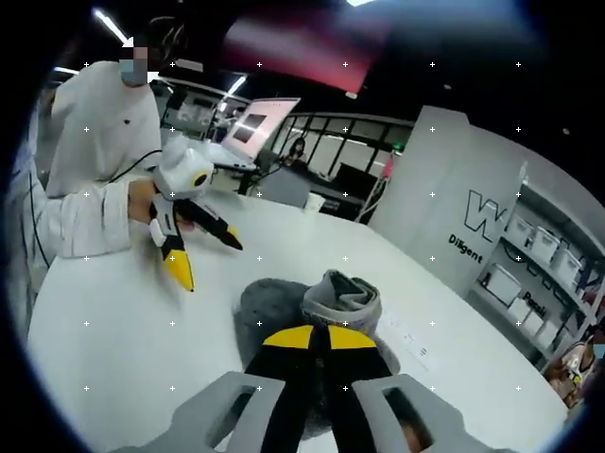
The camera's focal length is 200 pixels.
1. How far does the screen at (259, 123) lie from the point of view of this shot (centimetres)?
57
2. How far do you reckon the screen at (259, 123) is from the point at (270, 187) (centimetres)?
235
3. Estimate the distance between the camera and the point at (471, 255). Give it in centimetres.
186
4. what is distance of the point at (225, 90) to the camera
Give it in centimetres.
444
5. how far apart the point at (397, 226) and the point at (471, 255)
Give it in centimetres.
110
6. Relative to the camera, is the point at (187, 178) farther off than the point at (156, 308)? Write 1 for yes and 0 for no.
1
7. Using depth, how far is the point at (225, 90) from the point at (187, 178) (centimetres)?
654
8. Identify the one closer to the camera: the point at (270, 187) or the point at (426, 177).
point at (426, 177)
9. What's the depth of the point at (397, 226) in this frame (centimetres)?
257
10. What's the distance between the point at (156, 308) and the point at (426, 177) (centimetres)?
284
